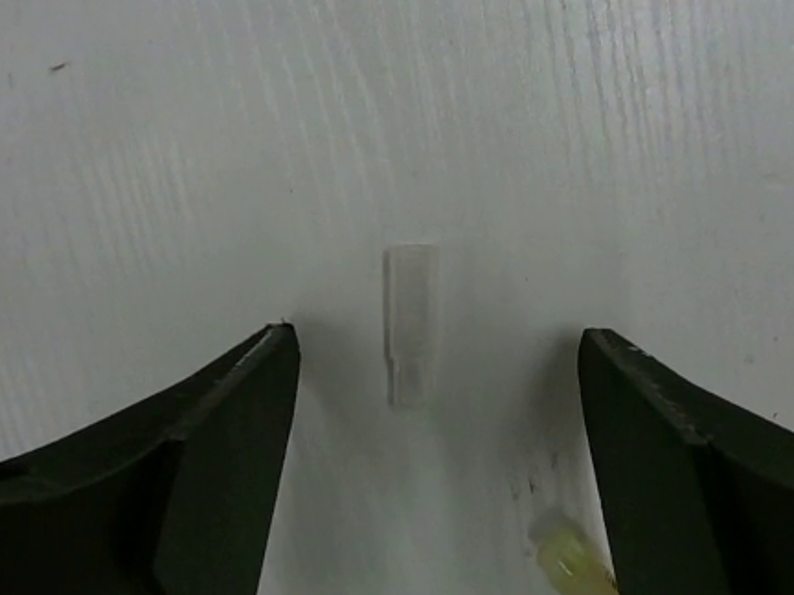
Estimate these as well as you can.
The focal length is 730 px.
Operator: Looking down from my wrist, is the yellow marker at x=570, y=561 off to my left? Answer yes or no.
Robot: No
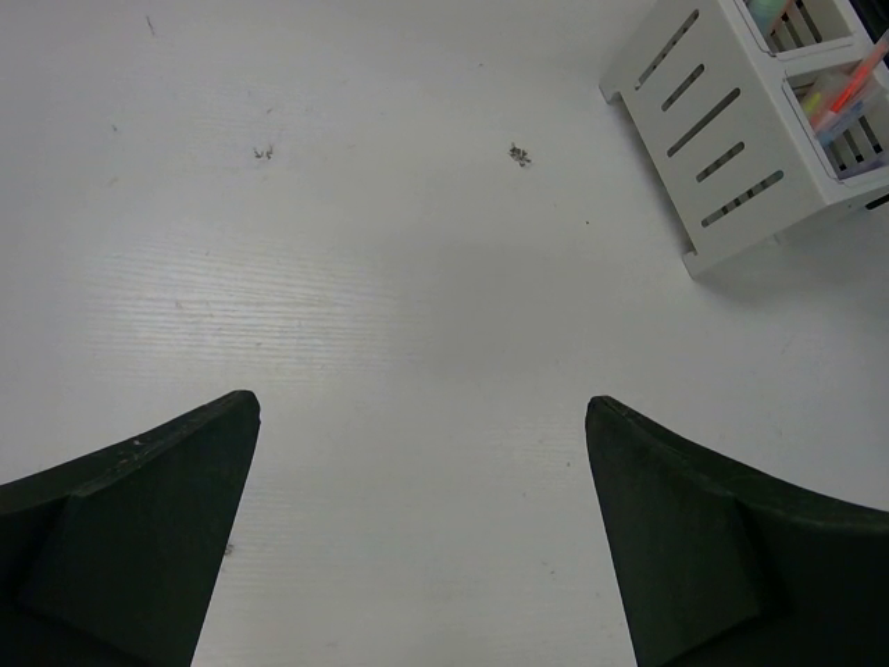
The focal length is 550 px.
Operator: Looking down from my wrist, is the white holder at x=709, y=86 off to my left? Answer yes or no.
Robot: No
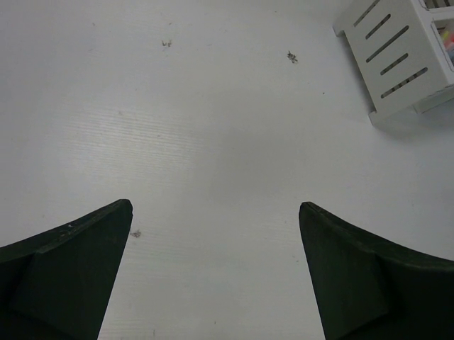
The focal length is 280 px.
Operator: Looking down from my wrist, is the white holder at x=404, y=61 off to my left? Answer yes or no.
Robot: No
